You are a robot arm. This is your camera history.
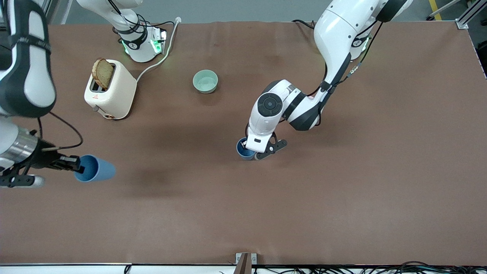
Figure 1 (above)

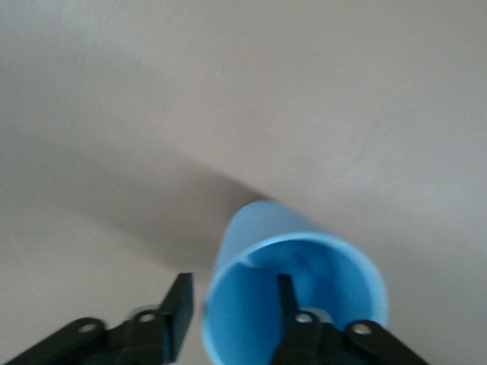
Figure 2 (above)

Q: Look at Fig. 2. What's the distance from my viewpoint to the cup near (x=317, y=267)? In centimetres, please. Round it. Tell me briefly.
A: I'd estimate 21 centimeters.
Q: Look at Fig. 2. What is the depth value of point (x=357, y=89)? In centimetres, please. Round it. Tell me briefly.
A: Close to 22 centimeters.
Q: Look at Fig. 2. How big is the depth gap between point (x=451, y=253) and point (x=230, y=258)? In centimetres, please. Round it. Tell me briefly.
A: Looks like 12 centimeters.
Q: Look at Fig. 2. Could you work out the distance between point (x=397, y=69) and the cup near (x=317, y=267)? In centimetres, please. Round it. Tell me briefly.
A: Best guess: 15 centimeters.
